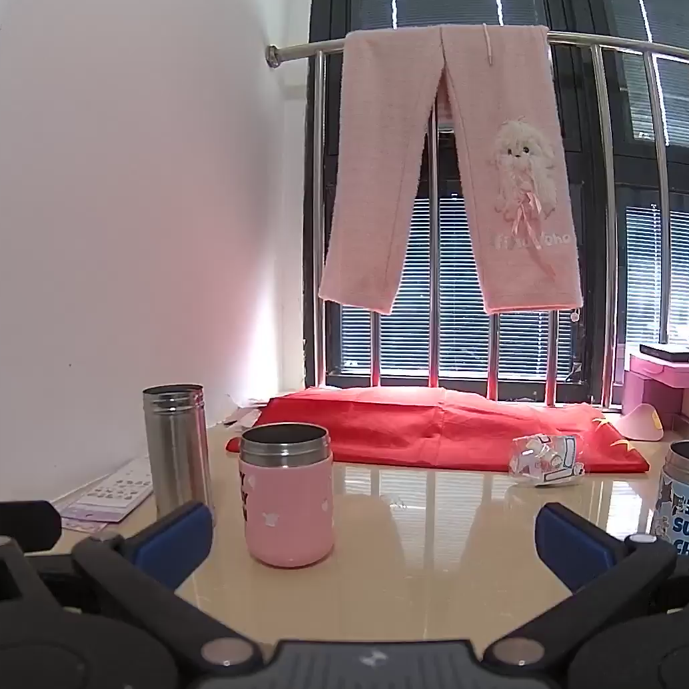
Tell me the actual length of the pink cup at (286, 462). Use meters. I make the pink cup at (286, 462) about 0.132 m.
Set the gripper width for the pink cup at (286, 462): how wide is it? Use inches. About 3.1 in across.
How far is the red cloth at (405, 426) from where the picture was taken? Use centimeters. Somewhere near 83.0 cm.
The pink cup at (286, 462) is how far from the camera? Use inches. 15.4 in or so.
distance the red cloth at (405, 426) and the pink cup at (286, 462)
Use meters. I'd say 0.456 m.
